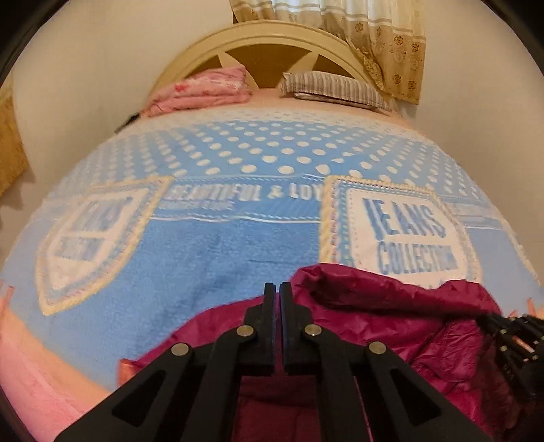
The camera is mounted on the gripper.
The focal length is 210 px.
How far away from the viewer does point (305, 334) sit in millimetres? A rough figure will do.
67 mm
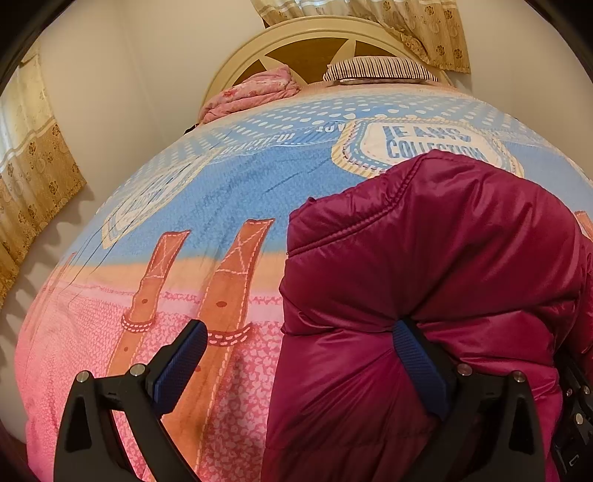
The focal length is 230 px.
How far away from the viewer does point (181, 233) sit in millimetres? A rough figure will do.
252 mm
